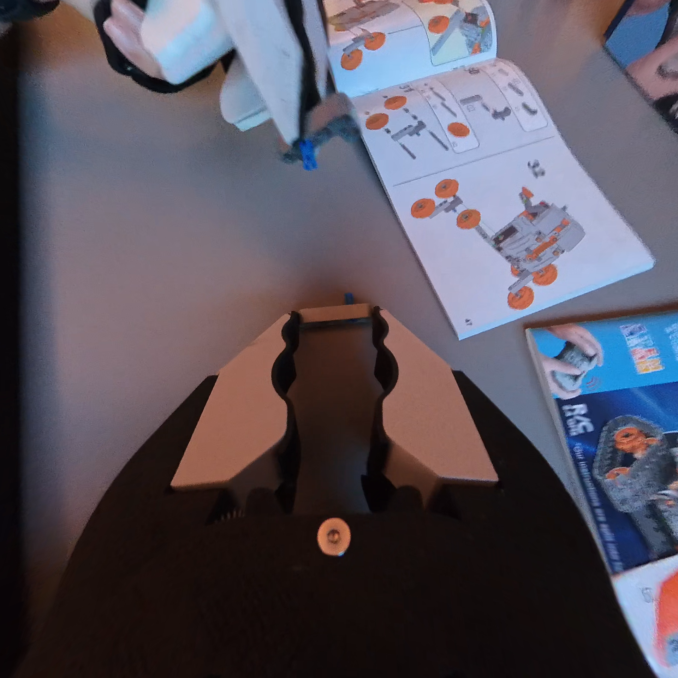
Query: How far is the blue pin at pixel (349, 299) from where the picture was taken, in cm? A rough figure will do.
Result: Roughly 16 cm
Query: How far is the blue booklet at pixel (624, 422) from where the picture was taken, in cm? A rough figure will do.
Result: Roughly 14 cm
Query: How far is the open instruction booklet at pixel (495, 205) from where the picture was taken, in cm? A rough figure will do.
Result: Roughly 17 cm
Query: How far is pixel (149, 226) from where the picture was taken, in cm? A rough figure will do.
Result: Roughly 17 cm
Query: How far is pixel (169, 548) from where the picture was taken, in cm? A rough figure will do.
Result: Roughly 5 cm
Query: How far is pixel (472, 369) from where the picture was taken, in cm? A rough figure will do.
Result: Roughly 15 cm
